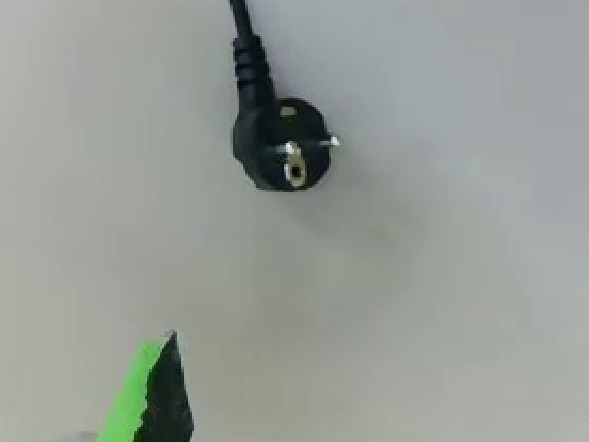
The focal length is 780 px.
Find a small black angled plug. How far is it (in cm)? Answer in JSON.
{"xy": [280, 139], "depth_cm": 28.8}
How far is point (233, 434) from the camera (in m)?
0.33
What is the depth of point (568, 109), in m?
0.33
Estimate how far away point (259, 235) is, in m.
0.33
